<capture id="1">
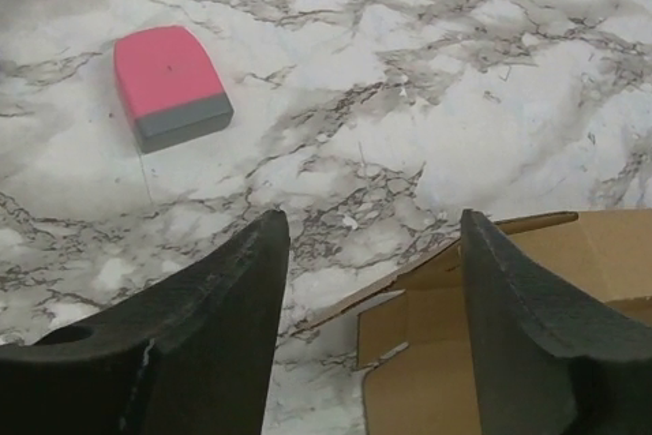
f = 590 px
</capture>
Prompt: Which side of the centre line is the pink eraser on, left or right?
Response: left

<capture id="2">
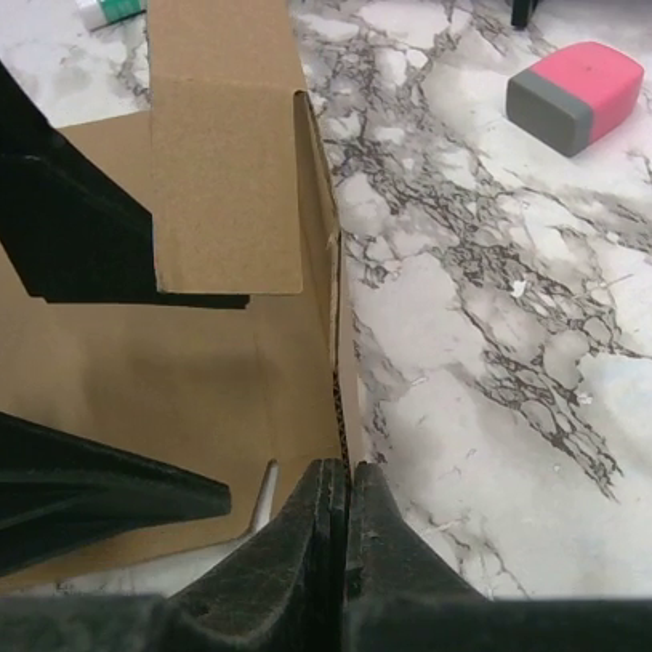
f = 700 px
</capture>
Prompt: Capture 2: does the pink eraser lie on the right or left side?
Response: right

